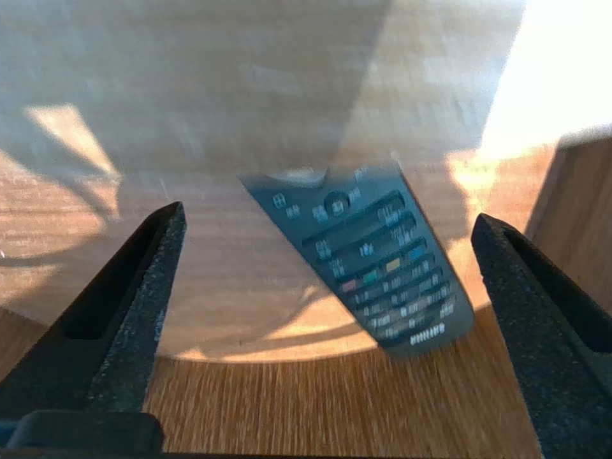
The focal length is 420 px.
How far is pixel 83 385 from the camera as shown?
0.067m

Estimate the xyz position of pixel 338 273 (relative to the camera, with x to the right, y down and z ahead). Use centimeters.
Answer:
(1.3, 1.7, 16.5)

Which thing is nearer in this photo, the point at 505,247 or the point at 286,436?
the point at 505,247

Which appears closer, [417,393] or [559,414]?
[559,414]

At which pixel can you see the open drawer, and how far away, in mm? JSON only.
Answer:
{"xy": [271, 408], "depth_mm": 199}

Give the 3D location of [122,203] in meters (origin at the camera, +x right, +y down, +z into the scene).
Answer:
(-0.072, -0.010, 0.164)

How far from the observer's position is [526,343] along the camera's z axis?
9.7cm

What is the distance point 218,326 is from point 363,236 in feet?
0.303

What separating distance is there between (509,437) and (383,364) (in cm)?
6.3

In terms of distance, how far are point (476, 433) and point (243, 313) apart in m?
0.112

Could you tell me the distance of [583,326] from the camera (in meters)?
0.086

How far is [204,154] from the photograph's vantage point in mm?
153

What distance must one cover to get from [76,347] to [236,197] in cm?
9.8

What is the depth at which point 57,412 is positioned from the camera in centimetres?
6.0

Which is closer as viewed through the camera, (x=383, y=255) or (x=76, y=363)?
(x=76, y=363)

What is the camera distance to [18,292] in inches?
7.32

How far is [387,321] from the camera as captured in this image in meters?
0.180

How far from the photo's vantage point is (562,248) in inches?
6.46
